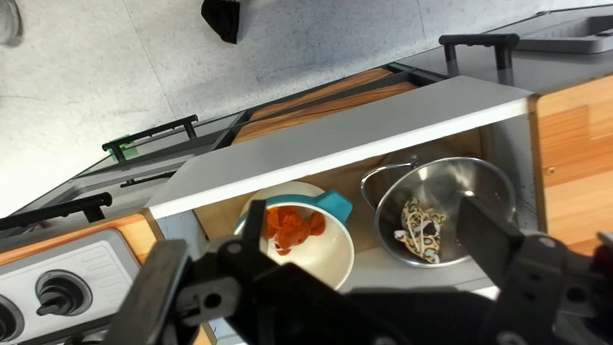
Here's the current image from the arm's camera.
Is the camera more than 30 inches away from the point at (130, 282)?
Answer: nope
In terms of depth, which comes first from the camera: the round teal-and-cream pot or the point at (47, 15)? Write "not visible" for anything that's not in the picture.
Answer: the round teal-and-cream pot
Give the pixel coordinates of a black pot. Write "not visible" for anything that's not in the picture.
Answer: not visible
